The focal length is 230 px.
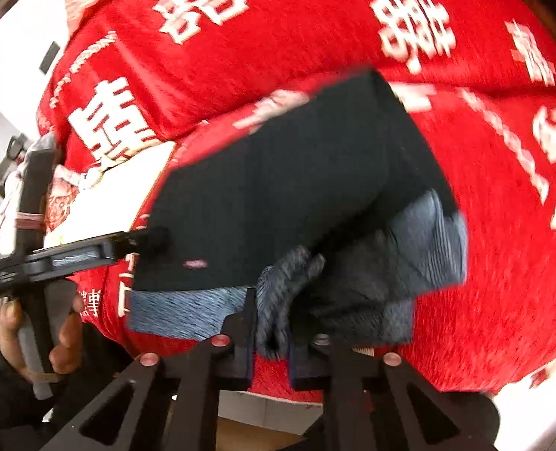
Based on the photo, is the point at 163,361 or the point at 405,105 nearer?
the point at 163,361

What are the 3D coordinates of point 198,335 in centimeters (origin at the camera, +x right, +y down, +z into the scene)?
(-5.9, 8.1, 15.2)

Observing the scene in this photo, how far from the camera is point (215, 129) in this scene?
1.615ft

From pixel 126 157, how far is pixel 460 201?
0.886 metres

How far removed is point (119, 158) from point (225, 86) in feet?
1.626

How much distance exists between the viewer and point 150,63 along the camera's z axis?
431 mm

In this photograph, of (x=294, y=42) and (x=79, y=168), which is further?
(x=79, y=168)

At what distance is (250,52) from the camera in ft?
1.263

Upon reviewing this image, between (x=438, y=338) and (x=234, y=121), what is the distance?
51.8 cm

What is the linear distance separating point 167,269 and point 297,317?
142mm

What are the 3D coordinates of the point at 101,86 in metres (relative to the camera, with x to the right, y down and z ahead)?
(-0.539, -0.445, 0.467)

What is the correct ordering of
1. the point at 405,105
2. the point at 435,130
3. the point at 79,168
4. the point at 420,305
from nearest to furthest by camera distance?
the point at 420,305 < the point at 435,130 < the point at 405,105 < the point at 79,168

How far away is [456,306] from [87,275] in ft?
2.165

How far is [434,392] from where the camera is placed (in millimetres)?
45

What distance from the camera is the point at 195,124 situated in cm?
56.4

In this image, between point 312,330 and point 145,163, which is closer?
point 312,330

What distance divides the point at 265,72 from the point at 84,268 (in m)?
0.482

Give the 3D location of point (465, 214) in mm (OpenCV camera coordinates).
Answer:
(177, -13, 167)

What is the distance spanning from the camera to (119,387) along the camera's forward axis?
46 millimetres

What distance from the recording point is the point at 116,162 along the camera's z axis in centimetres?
67.6

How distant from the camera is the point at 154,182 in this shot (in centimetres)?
47.3

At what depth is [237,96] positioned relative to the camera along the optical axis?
1.586 feet

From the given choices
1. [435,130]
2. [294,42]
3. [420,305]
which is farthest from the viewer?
[294,42]
